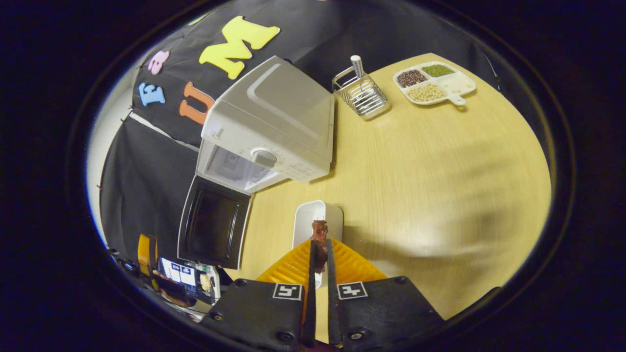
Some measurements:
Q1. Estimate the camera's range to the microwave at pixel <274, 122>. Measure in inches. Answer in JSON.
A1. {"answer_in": 8.9}

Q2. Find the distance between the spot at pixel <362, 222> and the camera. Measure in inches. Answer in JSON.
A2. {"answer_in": 8.5}

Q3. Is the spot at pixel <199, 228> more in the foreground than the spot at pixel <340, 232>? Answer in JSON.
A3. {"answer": false}

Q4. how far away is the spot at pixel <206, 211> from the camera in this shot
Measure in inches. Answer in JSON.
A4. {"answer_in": 17.9}

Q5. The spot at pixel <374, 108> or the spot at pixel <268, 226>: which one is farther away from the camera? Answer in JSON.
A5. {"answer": "spot at pixel <268, 226>"}

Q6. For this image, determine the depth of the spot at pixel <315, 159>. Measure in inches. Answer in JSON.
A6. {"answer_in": 10.7}

